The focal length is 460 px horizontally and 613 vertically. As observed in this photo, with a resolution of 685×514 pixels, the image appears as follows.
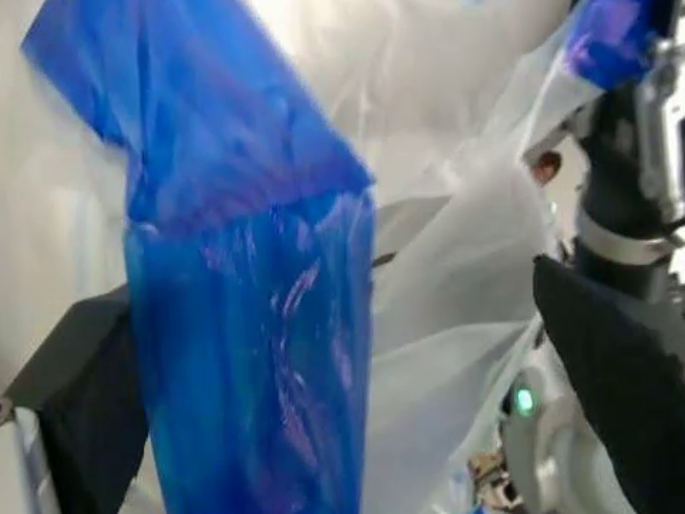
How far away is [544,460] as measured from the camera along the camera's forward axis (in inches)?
14.50

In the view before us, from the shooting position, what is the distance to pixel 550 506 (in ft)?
1.230

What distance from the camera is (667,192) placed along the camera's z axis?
235 millimetres

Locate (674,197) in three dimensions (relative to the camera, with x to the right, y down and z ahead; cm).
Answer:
(16.6, -2.2, 23.5)

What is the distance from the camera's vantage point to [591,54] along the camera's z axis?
0.731ft

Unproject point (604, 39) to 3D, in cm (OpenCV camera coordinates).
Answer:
(12.3, -7.6, 22.0)

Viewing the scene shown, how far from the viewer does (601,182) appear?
267 millimetres

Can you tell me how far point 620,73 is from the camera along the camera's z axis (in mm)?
223

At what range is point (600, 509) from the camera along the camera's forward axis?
1.170ft

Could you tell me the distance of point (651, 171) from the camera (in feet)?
0.778

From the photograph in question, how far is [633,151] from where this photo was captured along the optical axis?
0.800 ft
